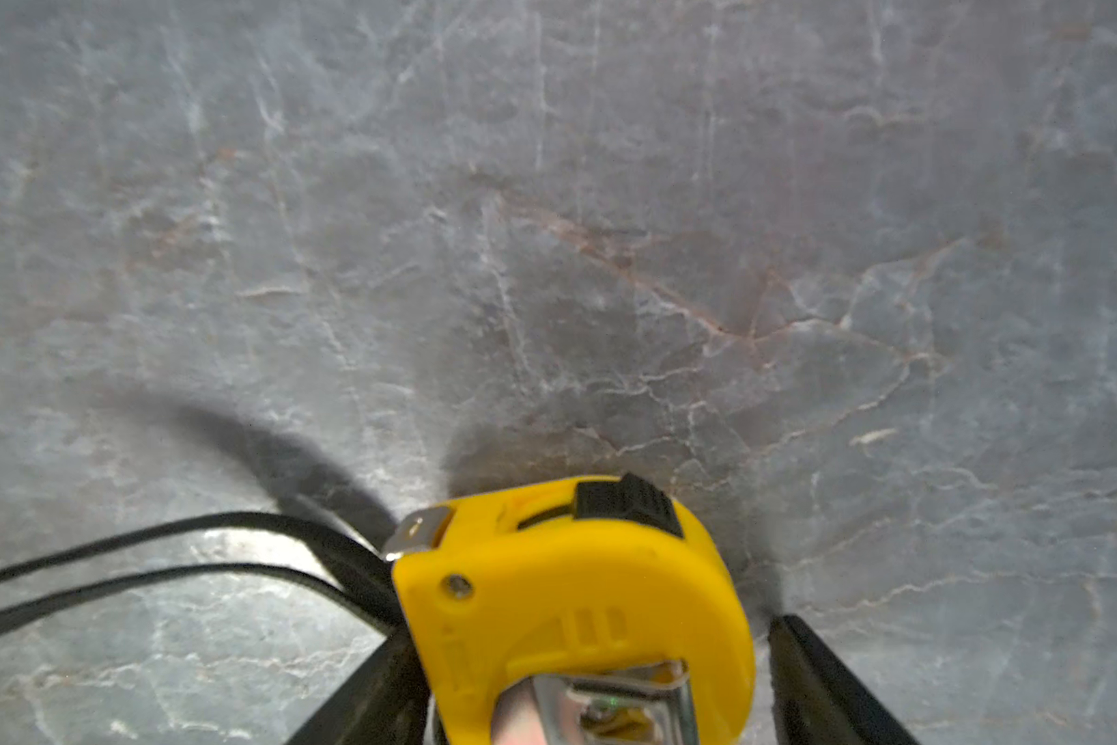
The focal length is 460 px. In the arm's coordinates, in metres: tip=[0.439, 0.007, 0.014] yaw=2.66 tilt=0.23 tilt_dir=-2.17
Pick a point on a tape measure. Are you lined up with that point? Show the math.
Tape measure: pixel (575, 616)
Where the gripper would land: (599, 661)
Offset right in the picture ≈ -0.004 m
Offset up in the picture ≈ 0.025 m
Picture right, in the arm's axes = (cos(yaw), sin(yaw)) = (cos(2.66), sin(2.66)) = (-0.886, 0.463)
Picture up, in the arm's axes = (-sin(yaw), cos(yaw)) = (-0.463, -0.886)
Move = offset right · picture right + offset up · picture up = -0.004 · (-0.886, 0.463) + 0.025 · (-0.463, -0.886) = (-0.008, -0.024) m
New position = tip + move = (0.439, 0.007) + (-0.008, -0.024) = (0.431, -0.017) m
Distance to move = √((-0.008)² + (-0.024)²) = 0.025 m
Lined up (within 0.02 m)? 0.025 ≥ 0.02, so no
